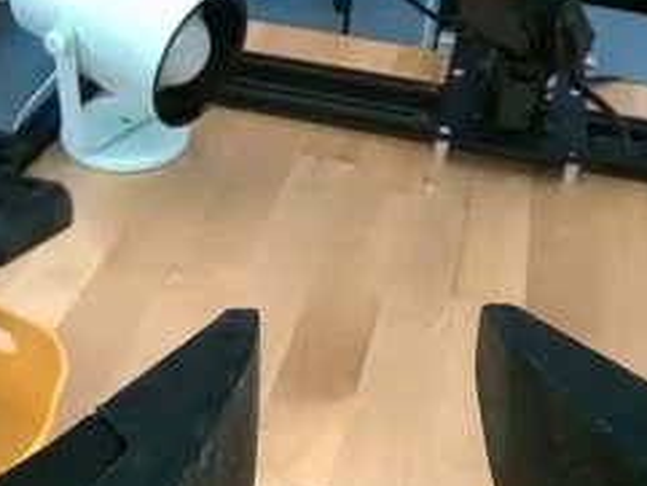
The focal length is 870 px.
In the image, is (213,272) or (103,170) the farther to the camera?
(103,170)

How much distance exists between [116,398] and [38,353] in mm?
383

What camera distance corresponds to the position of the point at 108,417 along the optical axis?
2.88 inches

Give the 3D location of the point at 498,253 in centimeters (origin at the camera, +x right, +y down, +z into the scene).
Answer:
(12.8, 0.7, 64.8)

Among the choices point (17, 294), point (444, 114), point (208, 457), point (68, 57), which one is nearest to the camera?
point (208, 457)

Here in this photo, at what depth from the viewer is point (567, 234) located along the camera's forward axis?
67.4 centimetres

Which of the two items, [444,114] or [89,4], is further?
[444,114]

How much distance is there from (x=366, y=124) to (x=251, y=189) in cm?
14.1

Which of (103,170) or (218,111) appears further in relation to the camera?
(218,111)

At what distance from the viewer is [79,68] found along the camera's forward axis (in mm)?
642

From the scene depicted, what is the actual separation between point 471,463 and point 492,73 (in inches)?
13.73

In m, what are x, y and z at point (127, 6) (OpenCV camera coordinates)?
(-0.140, -0.168, 0.606)

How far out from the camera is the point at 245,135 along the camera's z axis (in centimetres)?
74.5

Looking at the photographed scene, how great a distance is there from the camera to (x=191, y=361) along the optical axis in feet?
0.285

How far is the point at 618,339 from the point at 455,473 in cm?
16.9

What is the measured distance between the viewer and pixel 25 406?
463mm

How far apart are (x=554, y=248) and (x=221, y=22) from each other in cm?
30.2

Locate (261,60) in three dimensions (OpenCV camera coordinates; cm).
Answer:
(-6.0, -17.6, 82.8)

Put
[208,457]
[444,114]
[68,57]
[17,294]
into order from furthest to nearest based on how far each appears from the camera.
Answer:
[444,114]
[68,57]
[17,294]
[208,457]

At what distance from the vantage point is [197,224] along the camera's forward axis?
64.3cm

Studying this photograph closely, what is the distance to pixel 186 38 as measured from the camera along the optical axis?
0.628 m

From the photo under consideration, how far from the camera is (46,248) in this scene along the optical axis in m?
0.605

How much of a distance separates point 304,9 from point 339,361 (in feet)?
8.124
